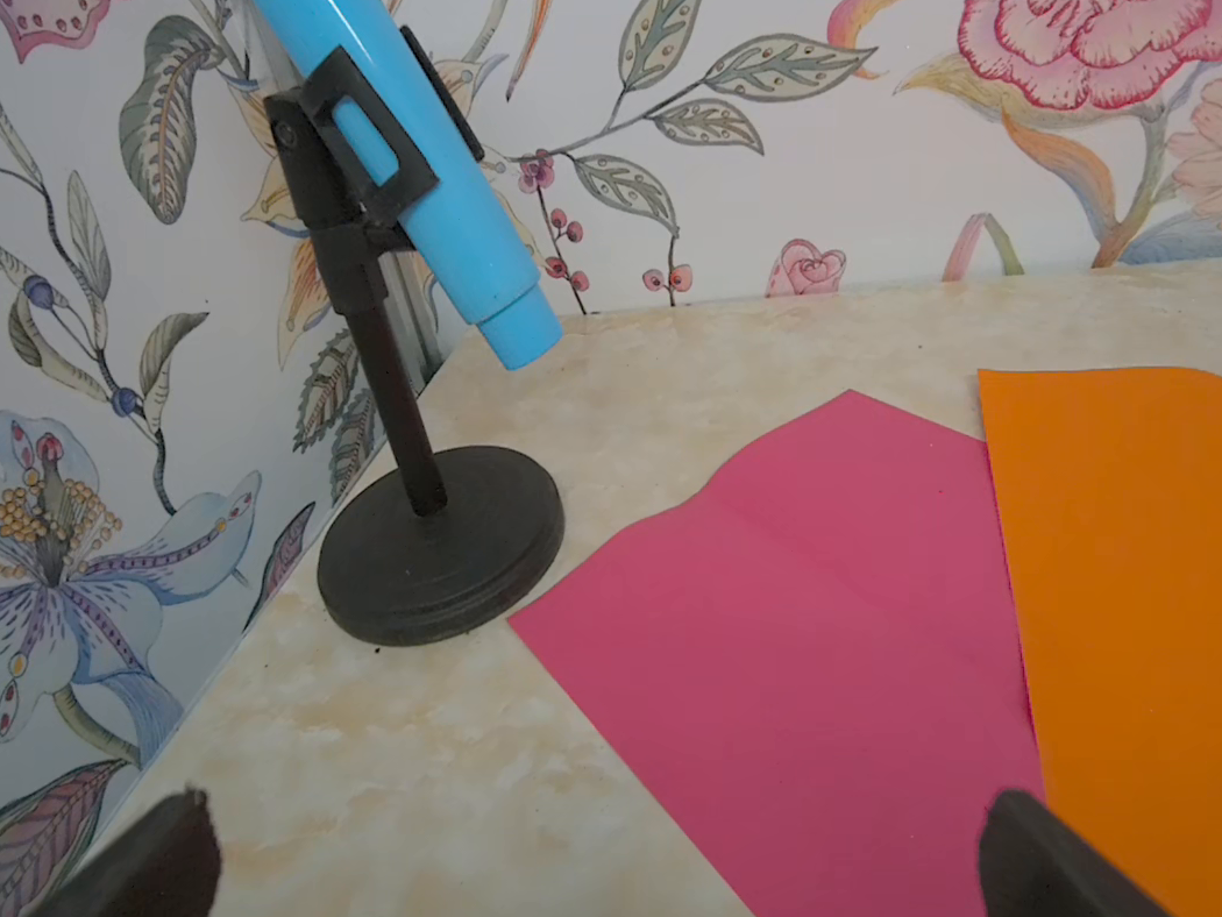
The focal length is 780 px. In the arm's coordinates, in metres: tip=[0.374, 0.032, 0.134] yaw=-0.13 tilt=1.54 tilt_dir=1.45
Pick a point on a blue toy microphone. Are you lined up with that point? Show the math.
Blue toy microphone: at (443, 539)
Spot straight below the gripper: below the picture
Gap right in the picture ≈ -0.088 m
Gap up in the picture ≈ 0.206 m
Picture right, in the arm's axes = (cos(yaw), sin(yaw)) = (cos(-0.13), sin(-0.13)) = (0.992, -0.130)
Picture up, in the arm's axes = (-sin(yaw), cos(yaw)) = (0.130, 0.992)
Move = gap right × picture right + gap up × picture up = -0.088 × (0.992, -0.130) + 0.206 × (0.130, 0.992) = (-0.061, 0.216) m
Target = tip + move = (0.374, 0.032) + (-0.061, 0.216) = (0.313, 0.248) m
Distance to move = √((-0.061)² + 0.216²) = 0.224 m
Lined up (within 0.02 m)? 0.224 ≥ 0.02, so no
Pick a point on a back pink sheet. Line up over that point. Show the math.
Back pink sheet: at (786, 651)
Spot straight below the gripper: below the picture
Gap right in the picture ≈ 0.042 m
Gap up in the picture ≈ 0.141 m
Picture right, in the arm's axes = (cos(yaw), sin(yaw)) = (cos(-0.13), sin(-0.13)) = (0.992, -0.130)
Picture up, in the arm's axes = (-sin(yaw), cos(yaw)) = (0.130, 0.992)
Move = gap right × picture right + gap up × picture up = 0.042 × (0.992, -0.130) + 0.141 × (0.130, 0.992) = (0.060, 0.134) m
Target = tip + move = (0.374, 0.032) + (0.060, 0.134) = (0.434, 0.166) m
Distance to move = √(0.060² + 0.134²) = 0.147 m
Already lined up (within 0.02 m)? 0.147 ≥ 0.02, so no
